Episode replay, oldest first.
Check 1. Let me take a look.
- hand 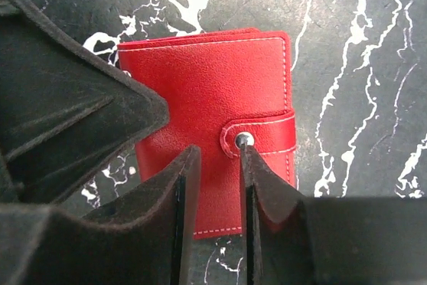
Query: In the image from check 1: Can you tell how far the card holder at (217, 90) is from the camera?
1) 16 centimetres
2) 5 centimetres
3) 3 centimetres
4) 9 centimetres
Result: 1) 16 centimetres
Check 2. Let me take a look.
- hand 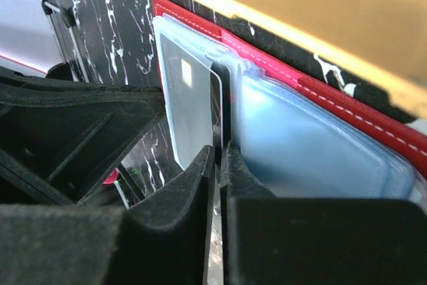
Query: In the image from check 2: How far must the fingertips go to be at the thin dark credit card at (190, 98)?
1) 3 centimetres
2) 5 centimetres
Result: 1) 3 centimetres
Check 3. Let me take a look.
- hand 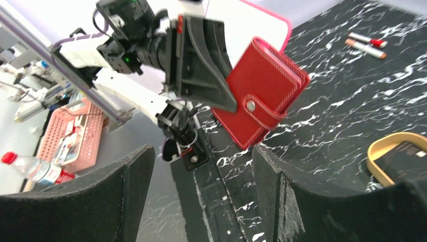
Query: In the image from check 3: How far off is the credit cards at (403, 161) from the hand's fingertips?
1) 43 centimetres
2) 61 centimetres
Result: 1) 43 centimetres
